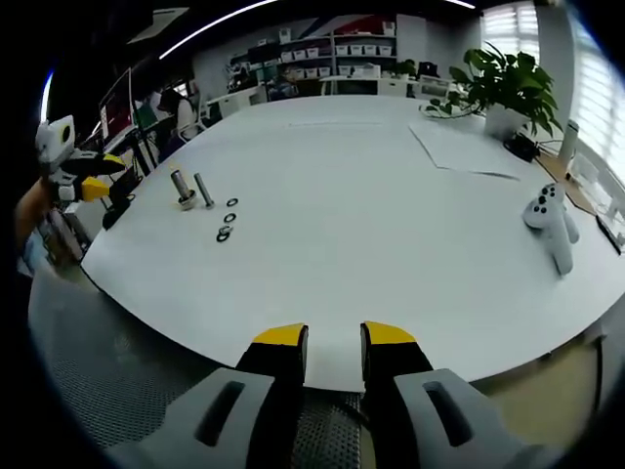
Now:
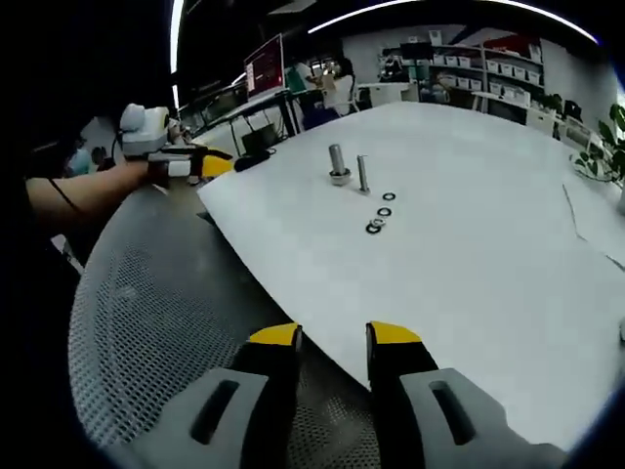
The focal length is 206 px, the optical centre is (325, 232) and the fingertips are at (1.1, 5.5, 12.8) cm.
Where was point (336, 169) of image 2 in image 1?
[182, 194]
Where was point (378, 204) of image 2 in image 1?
[223, 213]
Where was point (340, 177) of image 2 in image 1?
[187, 201]
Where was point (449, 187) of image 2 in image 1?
[289, 172]
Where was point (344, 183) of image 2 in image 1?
[192, 205]
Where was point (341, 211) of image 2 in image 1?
[192, 232]
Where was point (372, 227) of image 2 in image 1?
[221, 235]
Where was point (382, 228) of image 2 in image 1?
[230, 233]
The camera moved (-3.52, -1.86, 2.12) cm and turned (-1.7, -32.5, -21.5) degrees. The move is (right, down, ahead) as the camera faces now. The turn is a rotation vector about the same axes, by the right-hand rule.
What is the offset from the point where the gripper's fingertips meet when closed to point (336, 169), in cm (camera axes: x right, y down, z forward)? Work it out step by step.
In image 1: (182, 194)
Lens distortion: too large to triangulate
Estimated depth ~ 32.4 cm
Right of the camera ~ 1.8 cm
Down from the camera ~ -10.2 cm
Offset = (right, down, depth) - fingertips = (1.8, -10.2, 32.4) - (1.1, 5.5, 12.8) = (0.7, -15.7, 19.6) cm
Between the fingers? no
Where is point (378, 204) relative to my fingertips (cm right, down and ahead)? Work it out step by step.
In image 1: (223, 213)
Lens distortion: too large to triangulate
Estimated depth ~ 27.6 cm
Right of the camera ~ 7.3 cm
Down from the camera ~ -3.8 cm
Offset = (right, down, depth) - fingertips = (7.3, -3.8, 27.6) - (1.1, 5.5, 12.8) = (6.2, -9.3, 14.8) cm
Between the fingers? no
